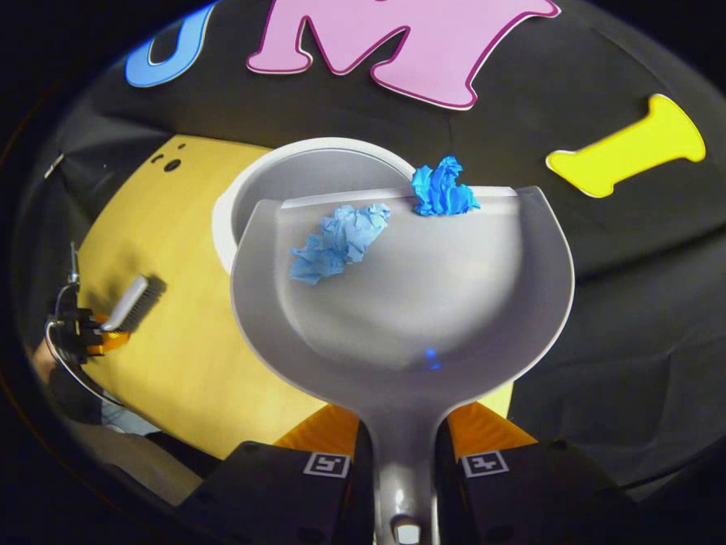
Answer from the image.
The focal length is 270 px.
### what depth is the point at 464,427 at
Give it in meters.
Approx. 0.087 meters.

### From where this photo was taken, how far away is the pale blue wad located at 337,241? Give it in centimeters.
Approx. 17.9 centimeters.

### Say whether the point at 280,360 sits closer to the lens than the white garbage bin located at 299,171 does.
Yes.

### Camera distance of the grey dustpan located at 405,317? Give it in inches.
Approx. 6.4 inches.

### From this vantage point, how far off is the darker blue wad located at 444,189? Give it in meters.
Approx. 0.163 meters.

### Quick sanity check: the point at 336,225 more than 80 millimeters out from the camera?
Yes.

